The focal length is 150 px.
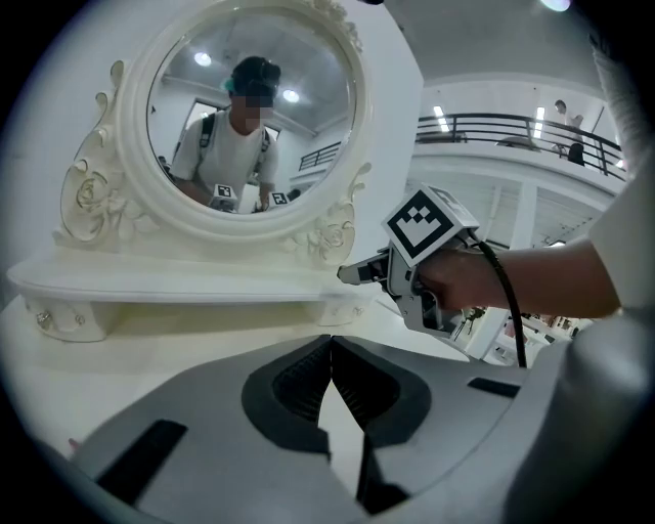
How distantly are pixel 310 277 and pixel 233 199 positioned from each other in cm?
23.0

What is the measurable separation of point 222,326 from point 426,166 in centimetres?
311.5

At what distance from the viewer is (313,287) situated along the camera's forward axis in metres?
0.295

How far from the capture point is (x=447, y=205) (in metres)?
0.125

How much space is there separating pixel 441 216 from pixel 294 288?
0.779 feet

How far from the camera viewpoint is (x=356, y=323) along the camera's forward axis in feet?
1.223

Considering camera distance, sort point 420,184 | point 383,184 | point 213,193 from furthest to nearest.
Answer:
point 383,184
point 213,193
point 420,184

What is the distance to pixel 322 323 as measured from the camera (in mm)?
323

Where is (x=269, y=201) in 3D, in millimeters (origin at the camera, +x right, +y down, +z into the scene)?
(-126, -121, 302)

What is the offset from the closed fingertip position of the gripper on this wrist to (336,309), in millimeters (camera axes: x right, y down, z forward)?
(6, 57, 213)

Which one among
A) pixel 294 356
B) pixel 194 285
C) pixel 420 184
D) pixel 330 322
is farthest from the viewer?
pixel 330 322

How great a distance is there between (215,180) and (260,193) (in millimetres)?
92

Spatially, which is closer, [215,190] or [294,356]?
[294,356]

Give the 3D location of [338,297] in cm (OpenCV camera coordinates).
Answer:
(1.7, 7.8, 30.3)

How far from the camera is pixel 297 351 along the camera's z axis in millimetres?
80

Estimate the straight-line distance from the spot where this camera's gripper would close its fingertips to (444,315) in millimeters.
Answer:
140

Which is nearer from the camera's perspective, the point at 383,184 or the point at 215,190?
the point at 215,190

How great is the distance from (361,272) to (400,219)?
96 mm

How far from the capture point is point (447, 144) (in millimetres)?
1741

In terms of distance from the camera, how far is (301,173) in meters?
0.324

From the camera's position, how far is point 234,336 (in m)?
0.221

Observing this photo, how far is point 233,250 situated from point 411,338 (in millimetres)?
472

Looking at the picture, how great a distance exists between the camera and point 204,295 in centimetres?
16.2

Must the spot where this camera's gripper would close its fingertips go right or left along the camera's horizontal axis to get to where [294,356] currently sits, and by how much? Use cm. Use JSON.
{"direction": "left", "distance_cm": 2.7}

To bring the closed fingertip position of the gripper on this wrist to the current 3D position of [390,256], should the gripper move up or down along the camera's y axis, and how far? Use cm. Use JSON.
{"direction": "up", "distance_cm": 5.6}

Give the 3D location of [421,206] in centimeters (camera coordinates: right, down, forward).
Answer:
(9.3, -5.3, 13.9)

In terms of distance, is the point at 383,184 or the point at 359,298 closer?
the point at 359,298
